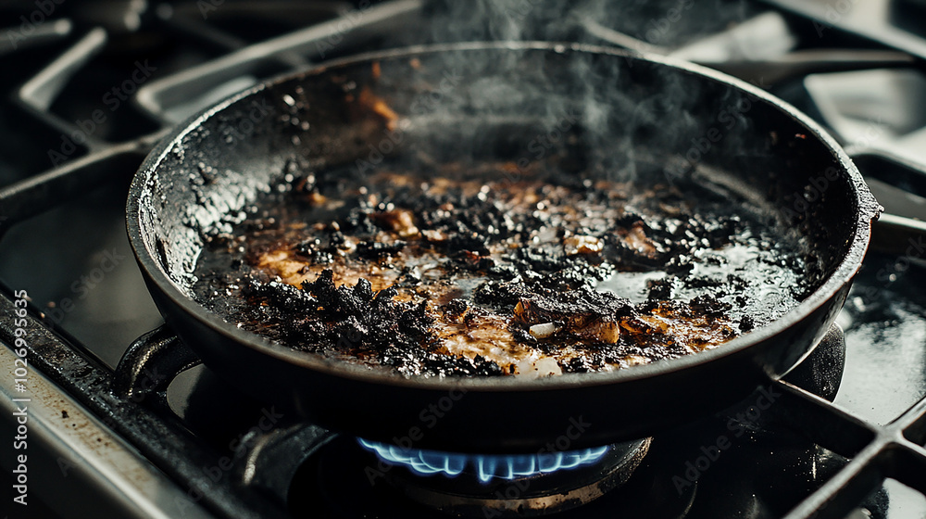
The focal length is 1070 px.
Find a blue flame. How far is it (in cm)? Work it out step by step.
Pixel: (481, 461)
Edges: (357, 440), (596, 461)
Size in pixels = √((596 − 357)² + (461 − 440)²) = 240 px
Real size ≈ 8.4 cm
Distance = focal length × real size / size in pixels = 1070 × 8.4 / 240 = 37.5 cm
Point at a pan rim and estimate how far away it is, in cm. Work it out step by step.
Pixel: (504, 381)
Edges: (131, 242), (870, 231)
Size in pixels = √((870 − 131)² + (242 − 231)²) = 739 px
Real size ≈ 23.8 cm
Distance = focal length × real size / size in pixels = 1070 × 23.8 / 739 = 34.5 cm
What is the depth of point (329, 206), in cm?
50.9
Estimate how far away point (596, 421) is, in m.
0.33
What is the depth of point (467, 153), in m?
0.55
